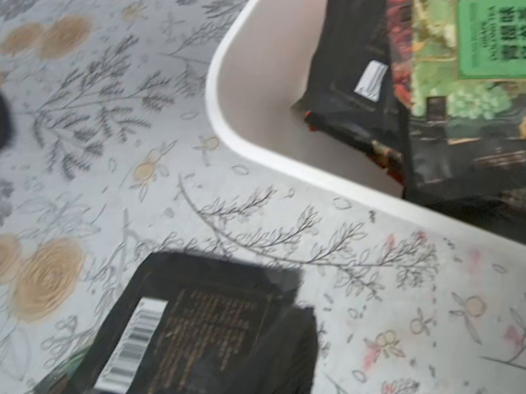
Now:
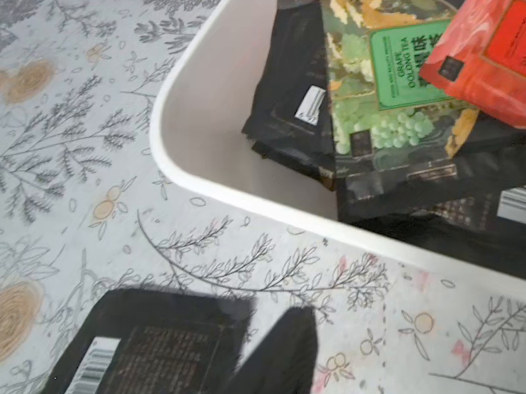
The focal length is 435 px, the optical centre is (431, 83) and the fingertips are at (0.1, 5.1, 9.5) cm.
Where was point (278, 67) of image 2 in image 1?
[335, 39]
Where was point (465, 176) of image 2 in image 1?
out of view
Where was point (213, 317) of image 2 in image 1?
[260, 287]
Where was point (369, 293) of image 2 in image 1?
[419, 273]
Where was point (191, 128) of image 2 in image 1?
[244, 93]
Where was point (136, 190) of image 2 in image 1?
[177, 154]
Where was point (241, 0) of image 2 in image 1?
out of view
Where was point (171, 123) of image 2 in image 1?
[226, 86]
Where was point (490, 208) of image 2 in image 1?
out of view
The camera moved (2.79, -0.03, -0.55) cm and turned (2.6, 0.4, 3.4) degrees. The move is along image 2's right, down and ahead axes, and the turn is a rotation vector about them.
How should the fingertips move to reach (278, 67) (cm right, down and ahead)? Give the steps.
In image 1: (335, 39)
Lens distortion: small
With the camera's turn undone = (335, 39) rotated by (-2.6, -0.4, -3.4) degrees = (330, 65)
Disparity in x = 330 − 278 = 52 px
Pixels from centre = 330 − 431 = -101 px
Depth = (focal length × move right − pixels from centre × move ahead) / disparity = (435 × 2.79 − (-101) × (-0.55)) / 52 = (1213.65 − 55.55) / 52 = 1158.1 / 52 = 22.3 cm
Right of the camera = (x − centre x) × depth / focal length = (278 − 431) × 22.3 / 435 = -7.8 cm
Down from the camera = (y − centre y) × depth / focal length = (67 − 83) × 22.3 / 435 = -0.8 cm
From the fingertips = (right, down, depth) − fingertips = (-7.8, -0.8, 22.3) − (0.1, 5.1, 9.5) = (-7.9, -5.9, 12.8) cm
Is that point where the fingertips would close? no
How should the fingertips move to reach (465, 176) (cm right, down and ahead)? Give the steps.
In image 1: out of view, so can't triangulate
Estimated depth ≈ 17.5 cm
Right of the camera ≈ 1.4 cm
Down from the camera ≈ 3.5 cm
From the fingertips = (right, down, depth) − fingertips = (1.4, 3.5, 17.5) − (0.1, 5.1, 9.5) = (1.3, -1.6, 8.0) cm
Is that point where the fingertips would close? no
